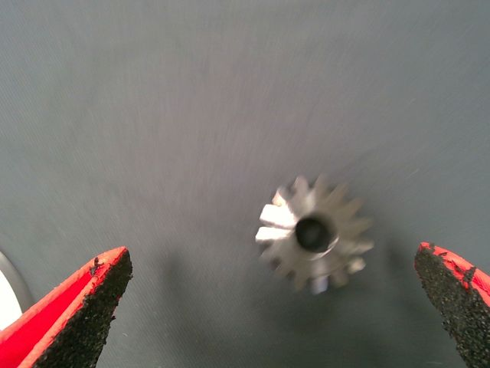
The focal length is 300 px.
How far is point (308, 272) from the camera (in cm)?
10.3
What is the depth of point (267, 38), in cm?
12.8
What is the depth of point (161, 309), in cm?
13.3
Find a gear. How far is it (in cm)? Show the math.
Pixel: (327, 247)
Edges: (275, 194), (354, 272)
Size in the image = sqrt((354 - 275)^2 + (272 - 194)^2) = 111 px
Physical size: about 4.1 cm
Depth = focal length * physical size / size in the image = 300 * 4.1 / 111 = 11.1 cm
